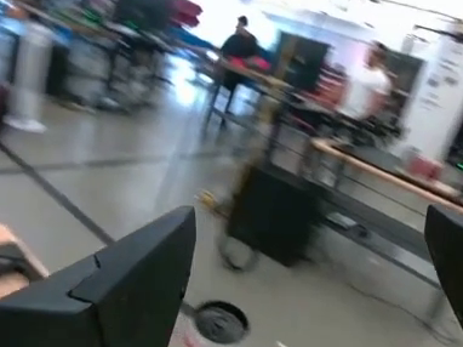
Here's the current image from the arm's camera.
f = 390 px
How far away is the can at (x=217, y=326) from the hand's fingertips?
My estimate: 11.6 in.
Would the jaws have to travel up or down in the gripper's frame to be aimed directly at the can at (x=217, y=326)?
You'd move down.
